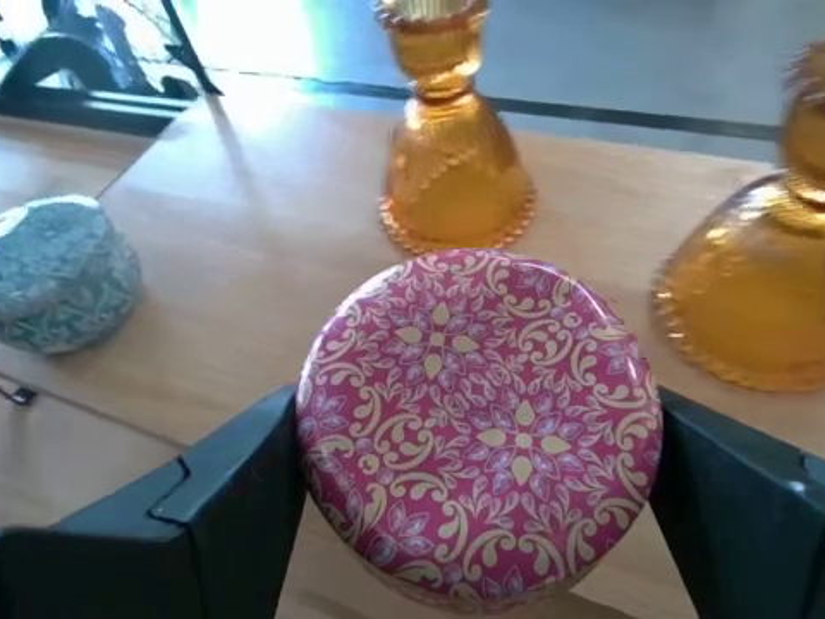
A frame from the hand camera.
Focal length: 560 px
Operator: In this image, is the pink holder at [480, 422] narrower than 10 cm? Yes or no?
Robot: Yes
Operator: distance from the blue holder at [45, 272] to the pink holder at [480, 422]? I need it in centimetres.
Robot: 18.6 cm
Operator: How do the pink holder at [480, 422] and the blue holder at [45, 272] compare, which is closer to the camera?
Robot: The pink holder
